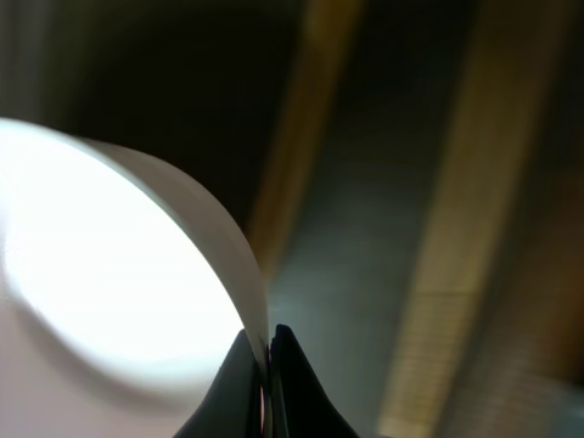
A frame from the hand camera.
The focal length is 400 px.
Please give distance of the spot at pixel x=416, y=184 from the spot at pixel x=329, y=155.
(A) 7.6 centimeters (B) 3.6 centimeters
-> B
Camera distance of the spot at pixel x=329, y=155?
(A) 10.6 centimeters (B) 15.6 centimeters (C) 7.2 centimeters (D) 23.0 centimeters
-> B
More than 21 centimeters between the camera and the spot at pixel x=416, y=184?
(A) No (B) Yes
-> A
Find the distance between the spot at pixel x=352, y=299 and the spot at pixel x=241, y=145.
(A) 8.0 centimeters (B) 2.7 centimeters (C) 4.6 centimeters (D) 13.8 centimeters
-> A
Tell me if the spot at pixel x=241, y=145 is farther away than the spot at pixel x=242, y=411.
(A) No (B) Yes
-> B
